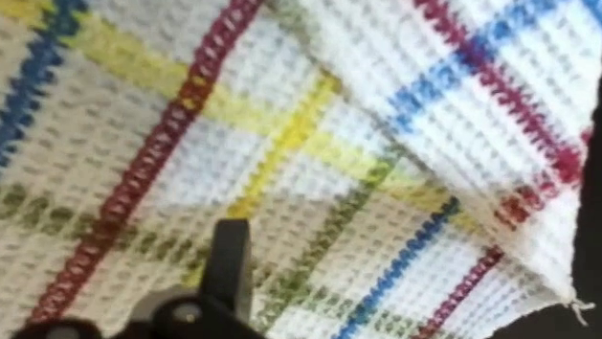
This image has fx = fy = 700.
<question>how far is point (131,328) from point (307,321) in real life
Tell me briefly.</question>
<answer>approx 9.3 cm</answer>
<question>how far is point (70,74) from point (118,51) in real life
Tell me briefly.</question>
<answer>approx 1.0 cm</answer>
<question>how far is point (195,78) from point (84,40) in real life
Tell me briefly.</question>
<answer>approx 2.4 cm</answer>
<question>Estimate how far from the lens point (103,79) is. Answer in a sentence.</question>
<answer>It's 14.4 cm away.</answer>
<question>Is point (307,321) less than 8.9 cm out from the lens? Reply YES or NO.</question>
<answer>NO</answer>
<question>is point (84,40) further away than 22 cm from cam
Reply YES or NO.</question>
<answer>NO</answer>
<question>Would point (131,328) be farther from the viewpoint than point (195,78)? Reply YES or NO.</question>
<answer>NO</answer>
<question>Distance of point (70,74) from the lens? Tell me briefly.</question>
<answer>14.1 cm from the camera.</answer>
